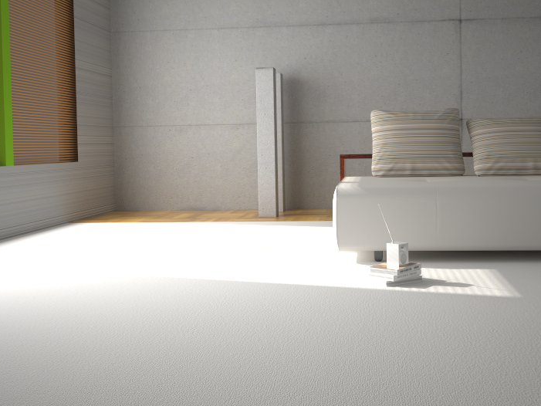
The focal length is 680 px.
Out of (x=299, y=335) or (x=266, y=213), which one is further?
(x=266, y=213)

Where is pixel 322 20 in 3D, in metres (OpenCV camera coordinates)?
(0.65, -2.28, 8.40)

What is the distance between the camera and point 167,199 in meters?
8.91

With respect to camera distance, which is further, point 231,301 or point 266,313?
point 231,301

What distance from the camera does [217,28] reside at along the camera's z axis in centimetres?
862

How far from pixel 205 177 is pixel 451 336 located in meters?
6.25

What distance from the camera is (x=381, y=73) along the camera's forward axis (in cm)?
835

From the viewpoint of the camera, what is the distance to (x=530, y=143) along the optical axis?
556cm

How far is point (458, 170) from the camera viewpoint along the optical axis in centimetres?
568

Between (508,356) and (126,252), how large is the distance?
137 inches

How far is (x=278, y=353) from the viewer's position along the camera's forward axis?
2.68 metres

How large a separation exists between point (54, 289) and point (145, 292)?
582mm

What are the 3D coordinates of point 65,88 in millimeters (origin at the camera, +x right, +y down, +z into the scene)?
(-2398, -1346, 8076)

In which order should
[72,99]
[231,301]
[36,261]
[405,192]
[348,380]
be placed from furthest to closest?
[72,99] > [36,261] > [405,192] > [231,301] > [348,380]

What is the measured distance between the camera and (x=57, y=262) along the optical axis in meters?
4.99

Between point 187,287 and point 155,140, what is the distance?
5.14 meters

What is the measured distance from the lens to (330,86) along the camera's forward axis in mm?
8467

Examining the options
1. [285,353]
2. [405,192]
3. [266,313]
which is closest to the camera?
[285,353]

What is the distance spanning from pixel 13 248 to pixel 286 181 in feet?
12.3

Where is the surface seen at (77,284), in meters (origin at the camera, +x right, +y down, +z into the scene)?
(-1.15, 0.48, 4.17)

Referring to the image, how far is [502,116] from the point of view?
8.18 meters

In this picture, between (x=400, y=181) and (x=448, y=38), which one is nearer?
(x=400, y=181)

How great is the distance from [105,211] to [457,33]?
4.90 meters
